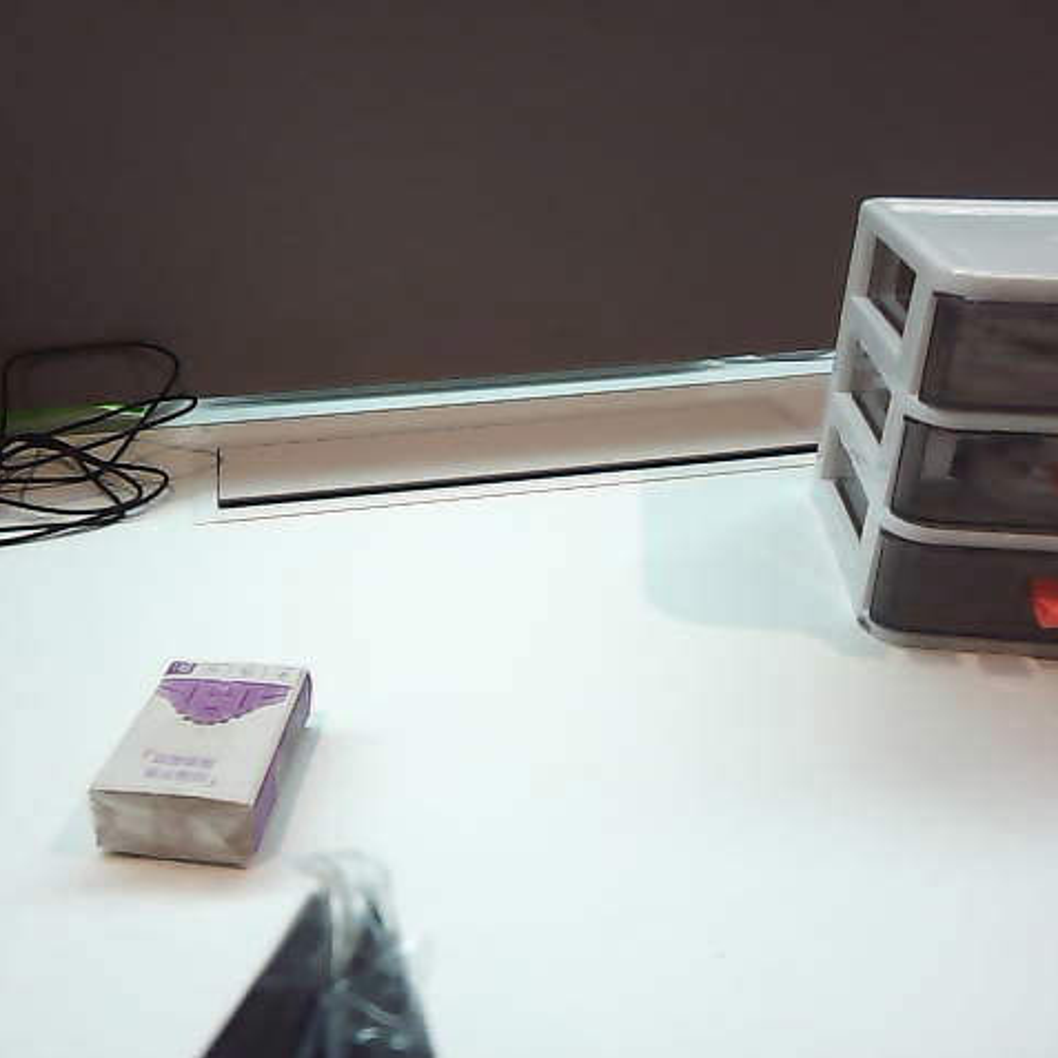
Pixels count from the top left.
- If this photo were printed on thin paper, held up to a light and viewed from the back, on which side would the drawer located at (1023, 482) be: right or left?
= left
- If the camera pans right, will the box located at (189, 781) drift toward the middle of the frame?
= no
